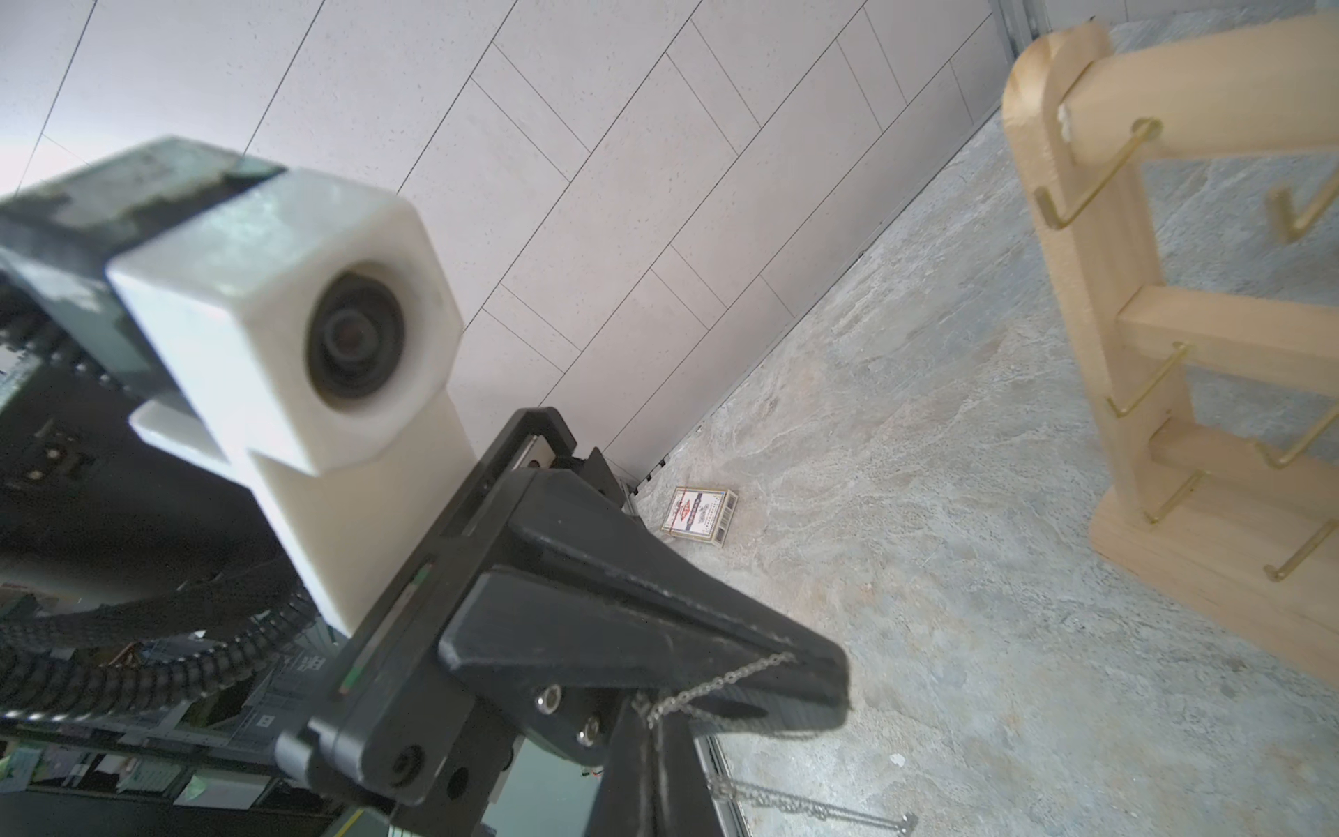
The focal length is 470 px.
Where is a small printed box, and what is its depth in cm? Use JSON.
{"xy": [699, 515], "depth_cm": 55.5}
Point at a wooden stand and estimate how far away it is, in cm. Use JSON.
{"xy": [1192, 478], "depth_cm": 22.0}
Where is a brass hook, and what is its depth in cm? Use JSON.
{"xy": [1146, 129], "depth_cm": 12.5}
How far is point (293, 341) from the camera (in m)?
0.07
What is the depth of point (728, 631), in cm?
10.5
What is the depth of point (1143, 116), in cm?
12.5
